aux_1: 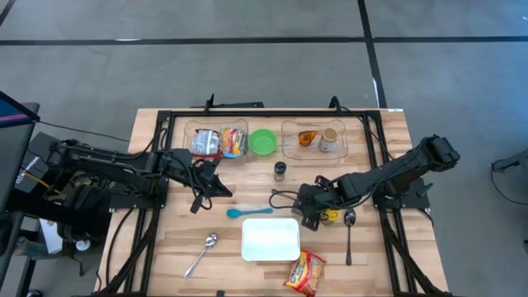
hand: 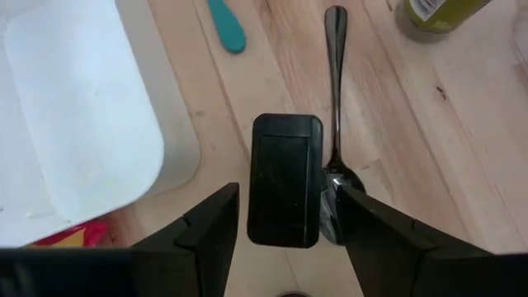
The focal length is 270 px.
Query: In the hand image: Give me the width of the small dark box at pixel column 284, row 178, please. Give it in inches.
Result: 1.3
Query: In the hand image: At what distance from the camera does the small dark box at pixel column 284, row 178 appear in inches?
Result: 4.5
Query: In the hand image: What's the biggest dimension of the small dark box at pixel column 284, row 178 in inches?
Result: 2.2
